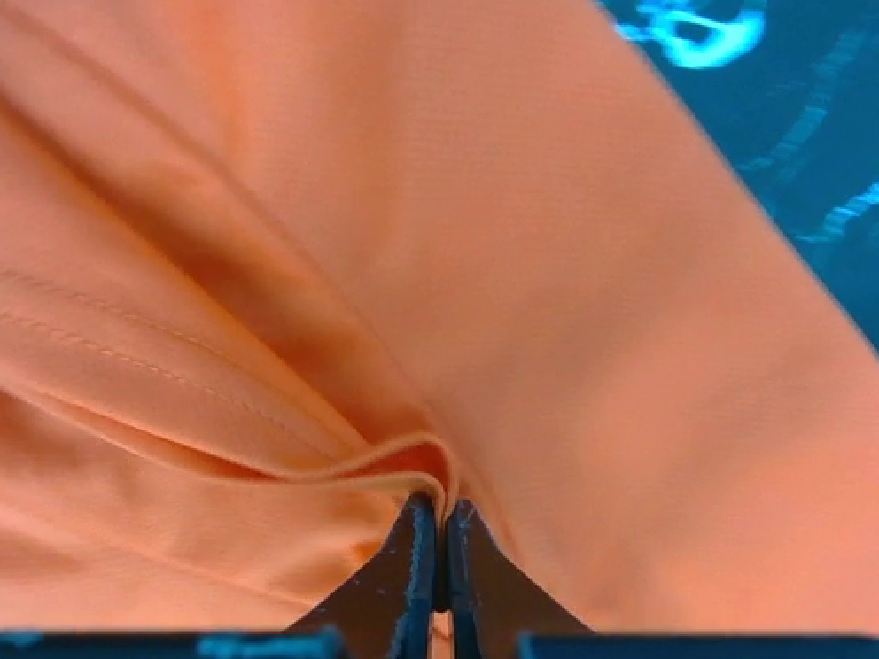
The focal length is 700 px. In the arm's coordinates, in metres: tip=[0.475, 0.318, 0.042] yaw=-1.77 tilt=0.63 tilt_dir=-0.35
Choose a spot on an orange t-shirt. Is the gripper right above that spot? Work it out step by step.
Orange t-shirt: at (229, 255)
Where the gripper would land: (436, 495)
Error right in the picture: about -0.041 m
Error up in the picture: about 0.054 m
Picture right, in the arm's axes = (cos(yaw), sin(yaw)) = (cos(-1.77), sin(-1.77)) = (-0.198, -0.980)
Picture up, in the arm's axes = (-sin(yaw), cos(yaw)) = (0.980, -0.198)
Move = error right * picture right + error up * picture up = -0.041 * (-0.198, -0.980) + 0.054 * (0.980, -0.198) = (0.061, 0.029) m
New position = tip + move = (0.475, 0.318) + (0.061, 0.029) = (0.536, 0.347) m
Distance to move = sqrt(0.061^2 + 0.029^2) = 0.068 m
Lined up (within 0.02 m)? 0.068 >= 0.02, so no
